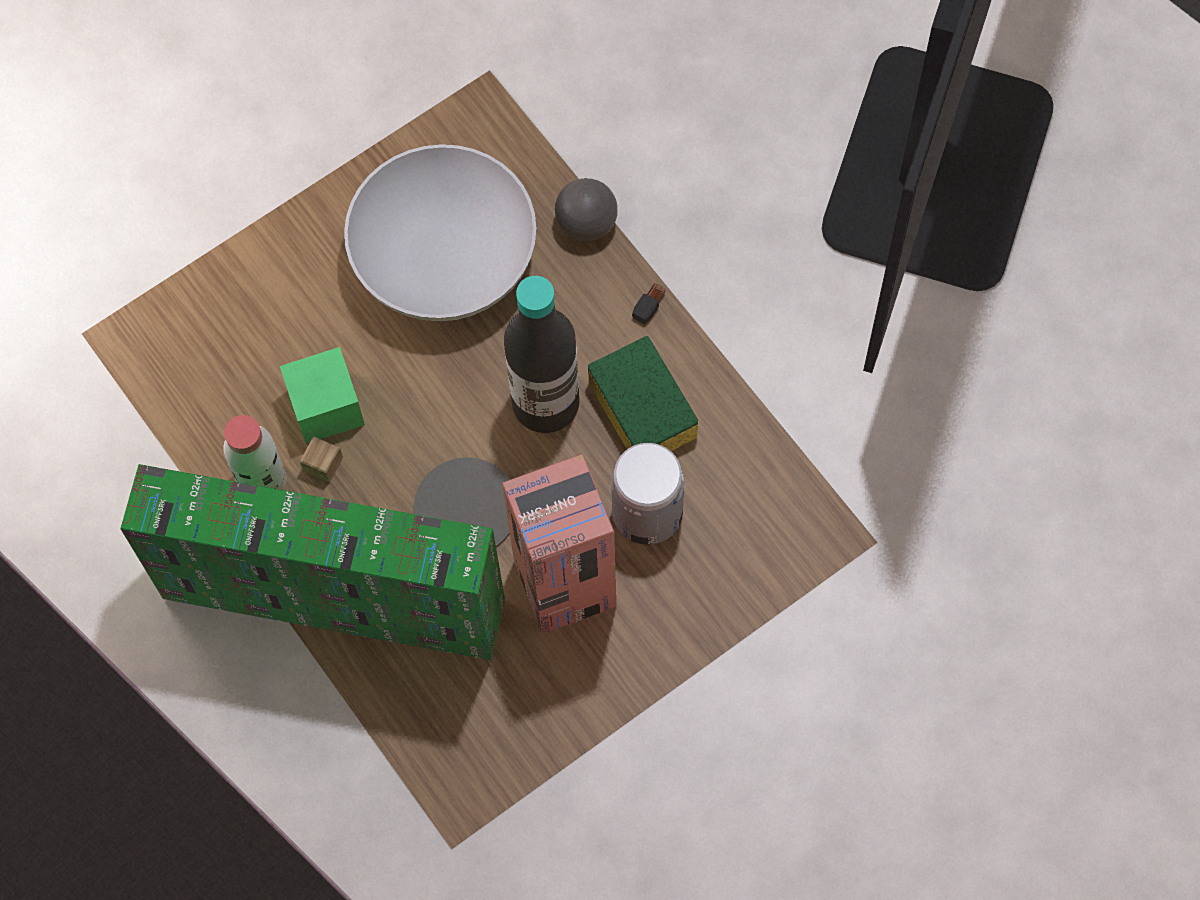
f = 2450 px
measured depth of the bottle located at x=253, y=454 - 205 cm.
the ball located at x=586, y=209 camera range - 217 cm.
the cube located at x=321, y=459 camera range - 212 cm.
